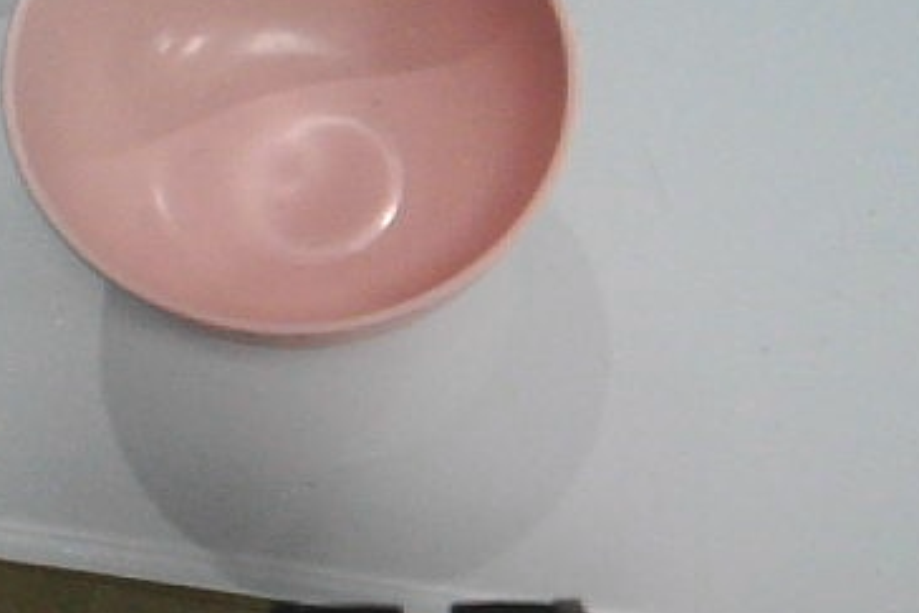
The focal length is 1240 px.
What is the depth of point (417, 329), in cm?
34.0
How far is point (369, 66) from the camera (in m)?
0.354
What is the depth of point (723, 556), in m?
0.321
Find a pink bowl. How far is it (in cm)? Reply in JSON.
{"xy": [286, 64], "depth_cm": 35.5}
